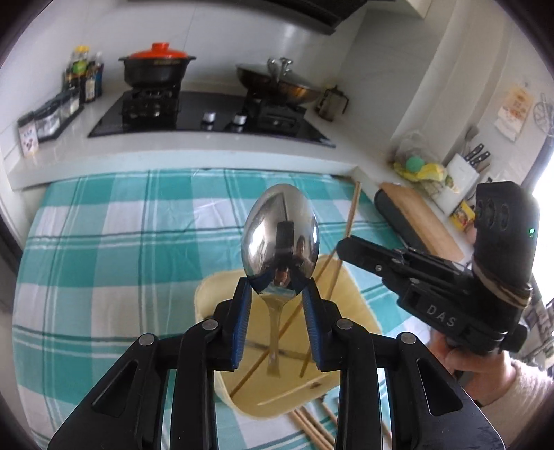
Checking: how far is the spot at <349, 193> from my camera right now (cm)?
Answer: 60.4 centimeters
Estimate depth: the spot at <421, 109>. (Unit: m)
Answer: 0.633 meters
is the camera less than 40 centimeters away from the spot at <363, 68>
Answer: Nope
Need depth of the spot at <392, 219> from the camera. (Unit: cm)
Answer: 53.1 centimeters
